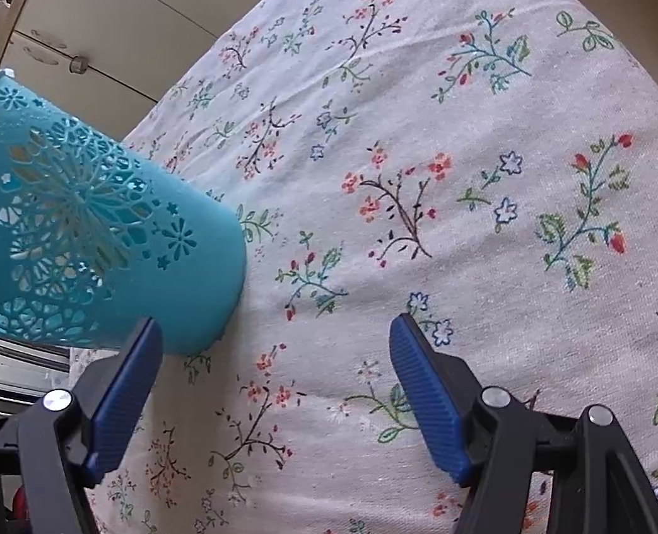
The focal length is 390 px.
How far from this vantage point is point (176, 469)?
19.9 centimetres

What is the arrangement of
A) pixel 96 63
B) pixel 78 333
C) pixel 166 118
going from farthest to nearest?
1. pixel 96 63
2. pixel 166 118
3. pixel 78 333

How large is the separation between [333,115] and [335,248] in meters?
0.07

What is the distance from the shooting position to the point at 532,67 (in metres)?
0.12

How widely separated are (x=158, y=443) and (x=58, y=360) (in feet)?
2.00

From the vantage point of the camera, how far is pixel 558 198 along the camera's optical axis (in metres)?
0.11

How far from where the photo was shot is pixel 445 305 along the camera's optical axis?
13.2 cm

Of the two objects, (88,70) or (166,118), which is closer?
(166,118)

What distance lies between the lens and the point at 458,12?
15.1 centimetres

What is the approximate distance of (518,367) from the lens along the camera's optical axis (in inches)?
4.30

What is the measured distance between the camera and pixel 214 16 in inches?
36.23

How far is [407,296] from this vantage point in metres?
0.14

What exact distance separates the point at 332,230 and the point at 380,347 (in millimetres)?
59

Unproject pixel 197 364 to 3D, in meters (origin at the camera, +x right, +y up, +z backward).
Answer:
(-0.075, -0.059, -0.212)

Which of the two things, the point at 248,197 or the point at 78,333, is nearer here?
the point at 78,333

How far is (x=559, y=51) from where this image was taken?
115mm

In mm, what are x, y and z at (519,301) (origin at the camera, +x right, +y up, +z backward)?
(62, -12, -115)

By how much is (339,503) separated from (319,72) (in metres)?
0.22

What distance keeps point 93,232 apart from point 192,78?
0.25 metres

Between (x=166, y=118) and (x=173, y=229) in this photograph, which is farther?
(x=166, y=118)

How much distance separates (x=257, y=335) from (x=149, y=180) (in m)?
0.09

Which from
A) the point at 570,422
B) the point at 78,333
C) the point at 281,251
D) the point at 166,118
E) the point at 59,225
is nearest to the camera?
the point at 570,422

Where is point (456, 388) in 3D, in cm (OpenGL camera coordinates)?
(3.1, -3.0, -8.7)
